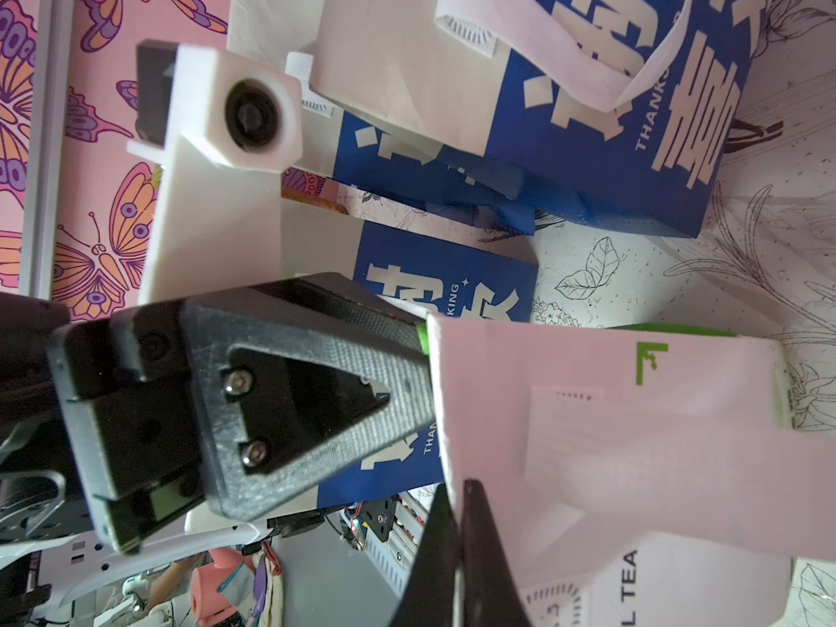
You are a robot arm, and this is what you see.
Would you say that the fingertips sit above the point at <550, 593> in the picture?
yes

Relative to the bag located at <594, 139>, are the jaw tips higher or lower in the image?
lower

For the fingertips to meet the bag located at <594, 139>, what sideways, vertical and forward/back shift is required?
right by 0.069 m / up by 0.072 m / forward by 0.140 m

